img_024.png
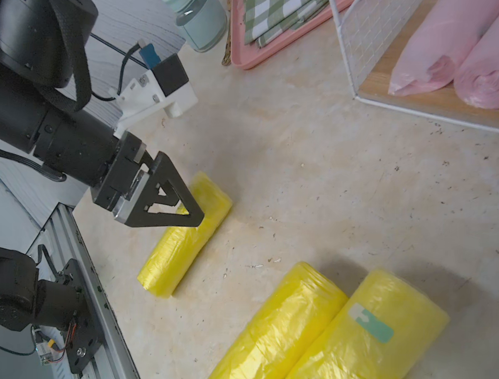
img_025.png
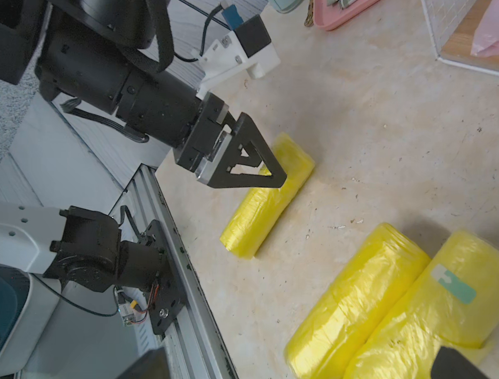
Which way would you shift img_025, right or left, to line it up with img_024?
left

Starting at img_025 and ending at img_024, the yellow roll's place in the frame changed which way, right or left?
left

